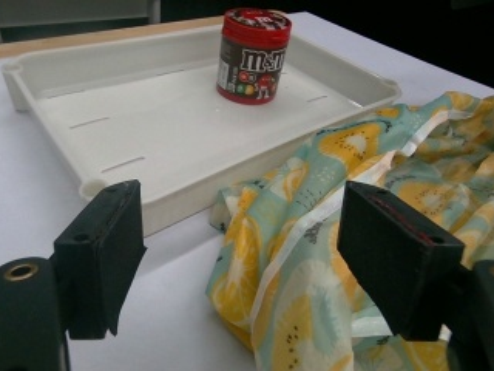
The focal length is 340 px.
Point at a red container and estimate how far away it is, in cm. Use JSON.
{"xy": [257, 30], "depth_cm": 29.1}
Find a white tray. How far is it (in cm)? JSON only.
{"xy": [128, 107], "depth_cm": 31.0}
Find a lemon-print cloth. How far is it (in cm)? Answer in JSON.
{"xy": [445, 150], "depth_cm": 27.9}
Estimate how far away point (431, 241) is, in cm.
6.7
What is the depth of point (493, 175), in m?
0.246
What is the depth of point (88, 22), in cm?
157.3
